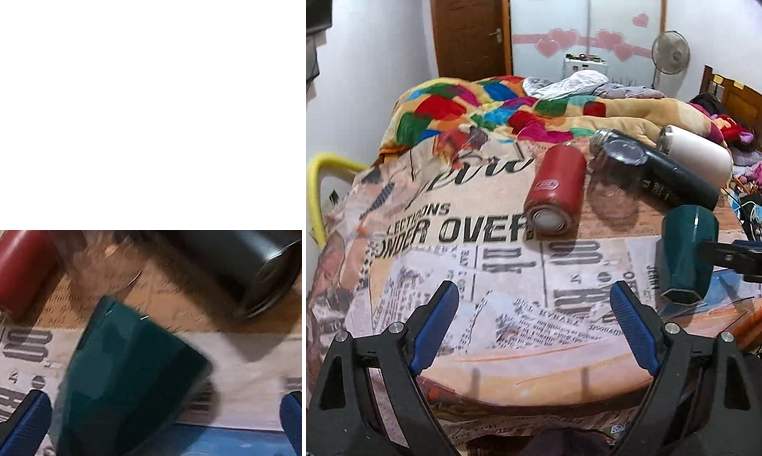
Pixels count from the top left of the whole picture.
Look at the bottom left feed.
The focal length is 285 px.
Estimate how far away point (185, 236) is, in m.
0.170
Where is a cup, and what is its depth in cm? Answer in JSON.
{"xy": [126, 385], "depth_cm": 12.1}
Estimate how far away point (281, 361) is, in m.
0.166
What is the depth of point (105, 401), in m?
0.121
